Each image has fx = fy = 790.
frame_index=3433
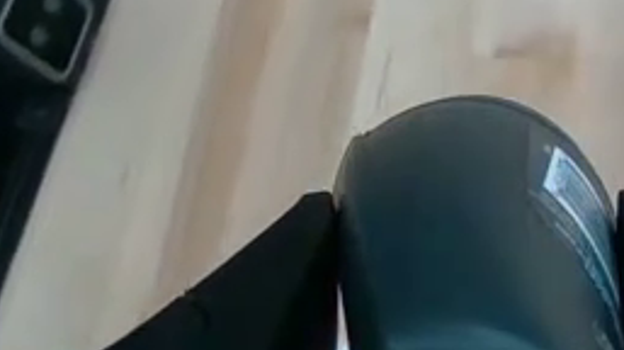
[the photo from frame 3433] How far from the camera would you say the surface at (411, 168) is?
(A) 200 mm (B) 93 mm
(B) 93 mm
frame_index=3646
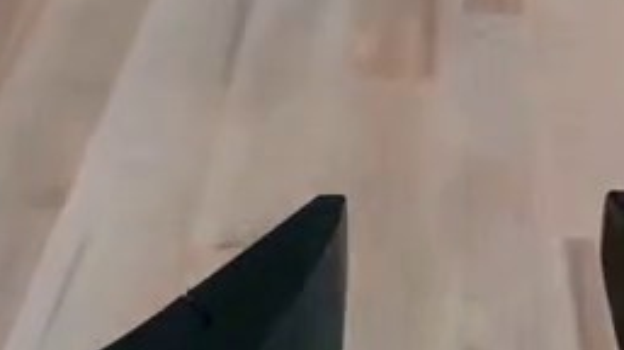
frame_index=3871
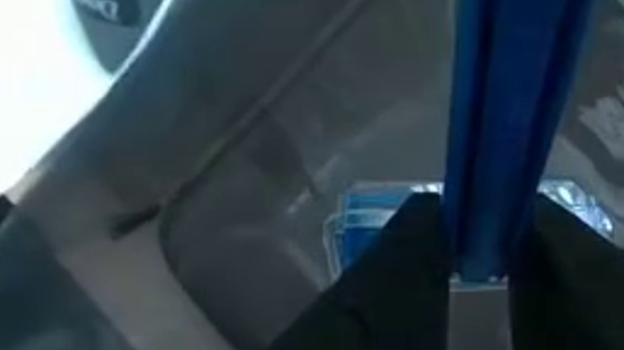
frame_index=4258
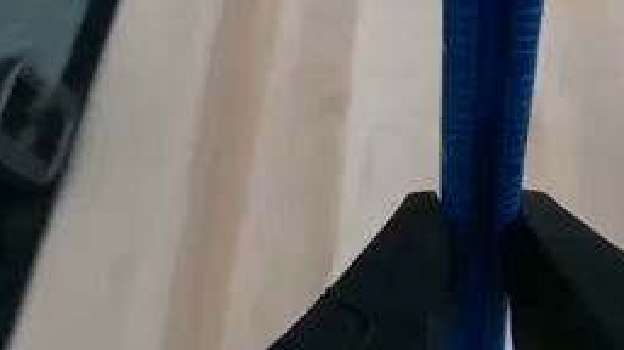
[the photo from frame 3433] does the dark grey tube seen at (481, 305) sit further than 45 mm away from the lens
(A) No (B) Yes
(B) Yes
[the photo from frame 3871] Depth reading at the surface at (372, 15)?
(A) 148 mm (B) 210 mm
(B) 210 mm
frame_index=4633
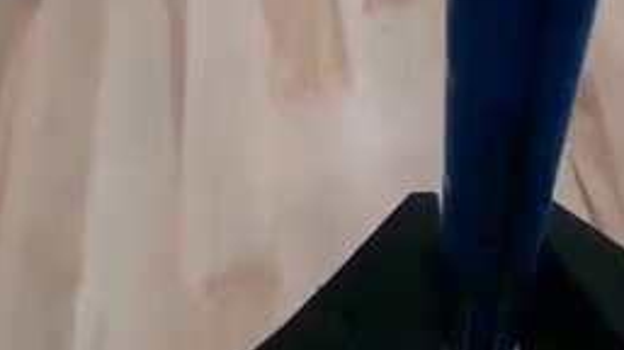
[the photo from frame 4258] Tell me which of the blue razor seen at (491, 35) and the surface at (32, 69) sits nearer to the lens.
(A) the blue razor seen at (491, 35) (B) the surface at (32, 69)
(A) the blue razor seen at (491, 35)
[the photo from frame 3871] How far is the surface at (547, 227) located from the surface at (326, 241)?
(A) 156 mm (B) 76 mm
(A) 156 mm
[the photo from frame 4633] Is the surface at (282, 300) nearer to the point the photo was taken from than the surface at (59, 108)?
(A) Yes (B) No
(A) Yes
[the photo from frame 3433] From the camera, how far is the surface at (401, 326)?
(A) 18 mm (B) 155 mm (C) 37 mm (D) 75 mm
(D) 75 mm
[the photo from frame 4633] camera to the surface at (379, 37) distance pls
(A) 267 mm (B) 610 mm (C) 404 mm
(C) 404 mm
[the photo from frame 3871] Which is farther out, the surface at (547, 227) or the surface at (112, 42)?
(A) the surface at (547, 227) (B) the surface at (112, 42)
(B) the surface at (112, 42)
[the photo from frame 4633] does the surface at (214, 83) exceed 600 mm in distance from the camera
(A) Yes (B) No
(B) No
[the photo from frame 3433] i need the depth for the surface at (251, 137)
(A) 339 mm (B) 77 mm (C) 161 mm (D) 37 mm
(A) 339 mm
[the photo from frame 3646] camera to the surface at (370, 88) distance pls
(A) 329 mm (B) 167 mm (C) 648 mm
(A) 329 mm
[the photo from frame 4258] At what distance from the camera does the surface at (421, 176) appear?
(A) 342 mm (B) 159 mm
(A) 342 mm
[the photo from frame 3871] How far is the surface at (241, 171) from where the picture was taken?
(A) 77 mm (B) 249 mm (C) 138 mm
(B) 249 mm
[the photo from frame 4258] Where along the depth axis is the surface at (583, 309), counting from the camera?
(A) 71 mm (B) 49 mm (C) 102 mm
(A) 71 mm
